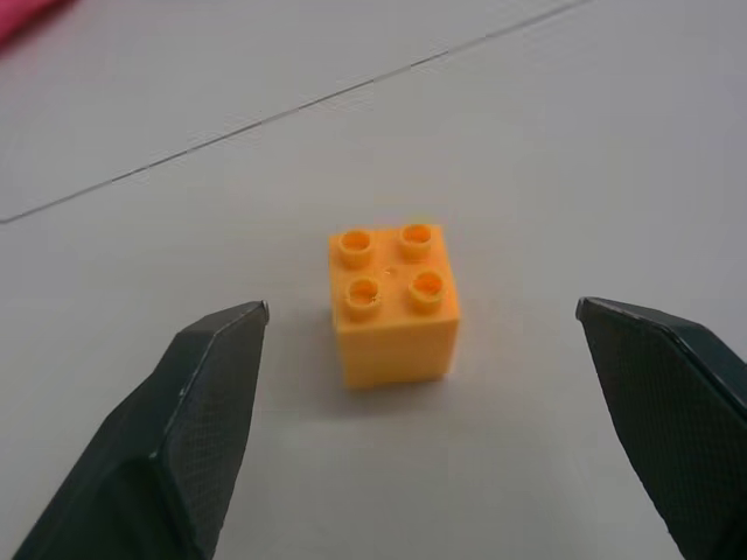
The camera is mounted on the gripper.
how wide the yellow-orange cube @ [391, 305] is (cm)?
2.9
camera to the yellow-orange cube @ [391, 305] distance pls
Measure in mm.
105
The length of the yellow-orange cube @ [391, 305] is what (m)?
0.040
